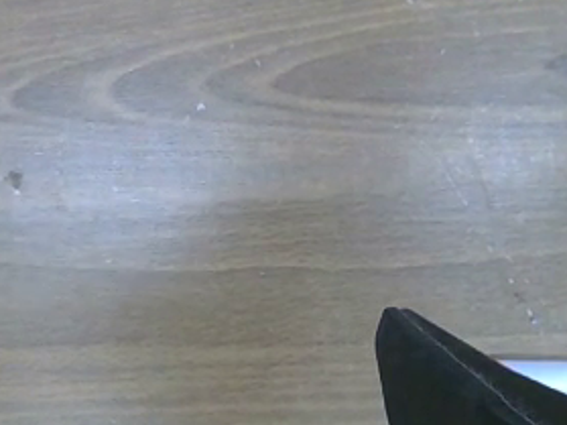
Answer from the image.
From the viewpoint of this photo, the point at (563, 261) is 291 mm away.
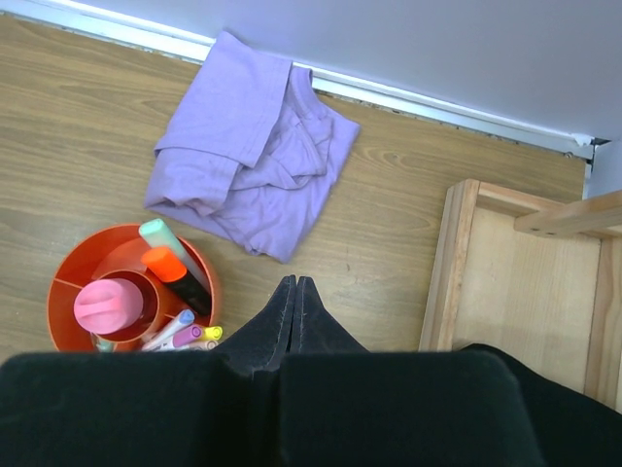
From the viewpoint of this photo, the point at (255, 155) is 423 mm away.
